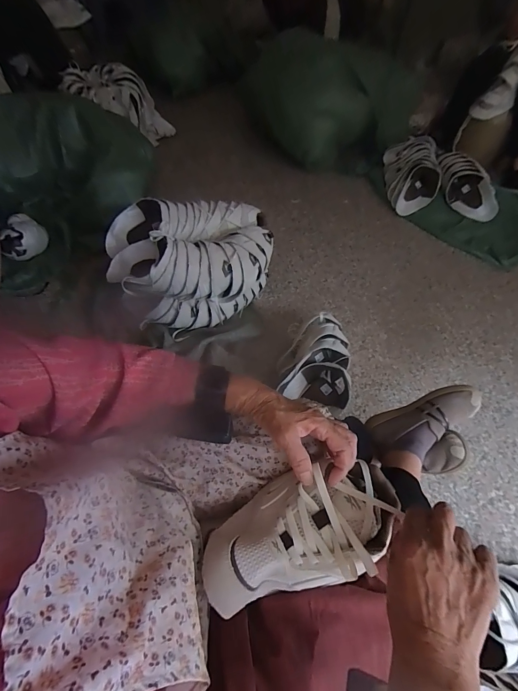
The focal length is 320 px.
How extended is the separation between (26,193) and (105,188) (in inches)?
15.08

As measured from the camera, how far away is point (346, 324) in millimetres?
1068

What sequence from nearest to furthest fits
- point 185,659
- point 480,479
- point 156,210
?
point 185,659
point 480,479
point 156,210

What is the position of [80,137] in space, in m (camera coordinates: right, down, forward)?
(-0.653, -0.761, 1.175)

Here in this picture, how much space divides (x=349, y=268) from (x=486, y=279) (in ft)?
1.648

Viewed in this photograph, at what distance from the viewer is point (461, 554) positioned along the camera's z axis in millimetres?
272

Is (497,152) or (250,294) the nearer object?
(250,294)

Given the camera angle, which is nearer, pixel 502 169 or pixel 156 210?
pixel 156 210

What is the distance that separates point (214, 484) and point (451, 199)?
1611 mm

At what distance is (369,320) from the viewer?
3.539 ft

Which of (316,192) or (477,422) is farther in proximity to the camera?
(316,192)

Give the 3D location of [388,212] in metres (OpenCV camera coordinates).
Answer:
(0.559, -0.572, 1.386)

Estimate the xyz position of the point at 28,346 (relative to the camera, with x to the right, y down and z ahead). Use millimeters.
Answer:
(-217, 1, 303)

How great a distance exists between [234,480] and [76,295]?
1.061 m

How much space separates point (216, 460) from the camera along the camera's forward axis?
16.22 inches

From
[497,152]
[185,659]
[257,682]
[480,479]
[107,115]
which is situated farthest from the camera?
[497,152]

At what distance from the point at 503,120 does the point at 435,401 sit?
143.2 centimetres

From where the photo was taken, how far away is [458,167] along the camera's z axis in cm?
140.6

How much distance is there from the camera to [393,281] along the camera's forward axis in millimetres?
1183

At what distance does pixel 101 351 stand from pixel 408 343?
935mm

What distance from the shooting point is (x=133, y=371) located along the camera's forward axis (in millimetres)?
368

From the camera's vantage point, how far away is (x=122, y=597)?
0.241 meters

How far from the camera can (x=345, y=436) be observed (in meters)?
0.381
